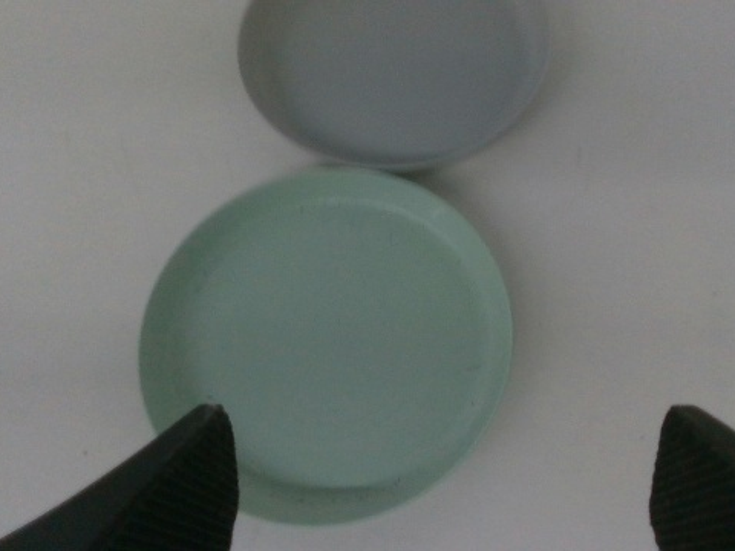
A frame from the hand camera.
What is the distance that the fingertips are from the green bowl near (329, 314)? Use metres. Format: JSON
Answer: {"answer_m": 0.255}
